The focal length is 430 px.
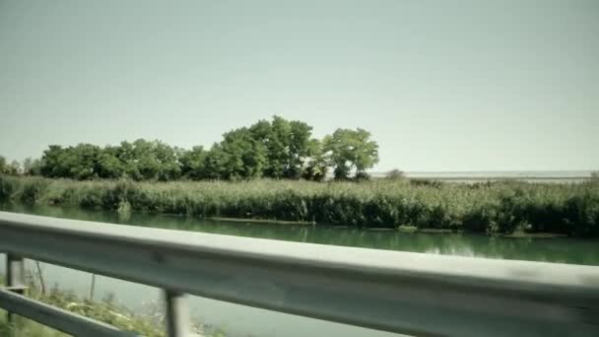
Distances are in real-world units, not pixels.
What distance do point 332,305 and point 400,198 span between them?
19.0 metres

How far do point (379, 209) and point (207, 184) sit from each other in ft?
41.4

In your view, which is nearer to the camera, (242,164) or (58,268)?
(58,268)

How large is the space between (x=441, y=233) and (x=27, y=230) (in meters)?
17.4

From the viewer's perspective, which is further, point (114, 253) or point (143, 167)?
point (143, 167)

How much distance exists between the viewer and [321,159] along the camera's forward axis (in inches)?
2164

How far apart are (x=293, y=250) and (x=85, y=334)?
4.81ft

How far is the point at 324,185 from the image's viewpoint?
2409cm

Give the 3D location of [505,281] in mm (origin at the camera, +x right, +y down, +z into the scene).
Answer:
(564, 308, 1188)

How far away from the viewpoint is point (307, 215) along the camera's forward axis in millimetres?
22234

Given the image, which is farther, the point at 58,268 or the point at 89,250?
the point at 58,268

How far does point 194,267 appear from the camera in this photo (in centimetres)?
196

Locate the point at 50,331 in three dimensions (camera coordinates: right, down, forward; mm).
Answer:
(-1740, 1140, 3037)

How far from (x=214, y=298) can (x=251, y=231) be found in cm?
1768

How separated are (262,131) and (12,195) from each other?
29255mm

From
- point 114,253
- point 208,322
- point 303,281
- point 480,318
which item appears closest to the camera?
point 480,318

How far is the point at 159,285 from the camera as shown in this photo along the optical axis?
207 centimetres

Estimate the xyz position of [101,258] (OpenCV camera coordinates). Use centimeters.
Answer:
(-109, 50, 239)

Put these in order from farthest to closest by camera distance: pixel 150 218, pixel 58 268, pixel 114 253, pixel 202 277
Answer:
pixel 150 218 → pixel 58 268 → pixel 114 253 → pixel 202 277

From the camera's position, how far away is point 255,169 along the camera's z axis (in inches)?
1992

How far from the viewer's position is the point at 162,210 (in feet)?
86.1

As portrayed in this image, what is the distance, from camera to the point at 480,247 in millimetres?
14852

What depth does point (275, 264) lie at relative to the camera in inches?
66.4
